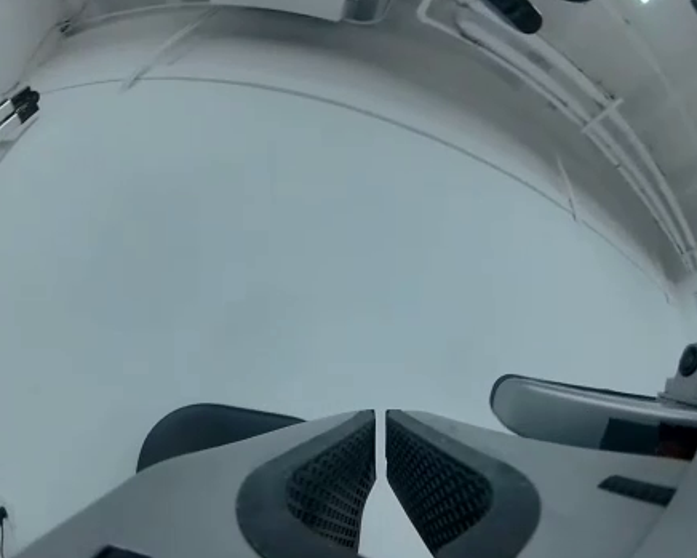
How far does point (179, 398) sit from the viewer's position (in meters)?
0.49

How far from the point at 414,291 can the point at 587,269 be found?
1224 mm

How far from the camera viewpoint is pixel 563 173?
135.3cm

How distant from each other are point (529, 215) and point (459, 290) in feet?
2.35

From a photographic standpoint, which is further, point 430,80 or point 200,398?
point 430,80

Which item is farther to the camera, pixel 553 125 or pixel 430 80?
pixel 553 125

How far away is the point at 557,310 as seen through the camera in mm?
839

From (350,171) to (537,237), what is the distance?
3.095ft

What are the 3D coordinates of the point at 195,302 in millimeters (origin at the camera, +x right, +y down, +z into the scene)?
(-398, 58, 584)

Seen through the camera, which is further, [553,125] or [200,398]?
[553,125]

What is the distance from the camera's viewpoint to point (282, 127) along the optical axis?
864 mm

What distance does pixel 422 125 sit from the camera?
3.505 feet

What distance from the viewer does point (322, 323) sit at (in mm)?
633

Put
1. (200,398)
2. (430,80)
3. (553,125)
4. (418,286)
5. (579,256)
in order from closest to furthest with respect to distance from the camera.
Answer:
(200,398) → (418,286) → (579,256) → (430,80) → (553,125)

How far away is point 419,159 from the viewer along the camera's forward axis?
0.95 metres

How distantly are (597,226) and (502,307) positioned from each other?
4.729 ft

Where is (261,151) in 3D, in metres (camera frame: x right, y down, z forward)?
(-0.315, -0.454, 0.800)

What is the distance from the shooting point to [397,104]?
1092 millimetres

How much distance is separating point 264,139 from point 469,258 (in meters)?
0.87

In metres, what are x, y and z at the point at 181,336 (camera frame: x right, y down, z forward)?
(-0.424, 0.138, 0.547)

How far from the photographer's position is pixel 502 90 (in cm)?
168.7

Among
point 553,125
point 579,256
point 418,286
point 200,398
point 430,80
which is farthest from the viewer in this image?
point 553,125

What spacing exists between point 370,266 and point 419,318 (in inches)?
8.58
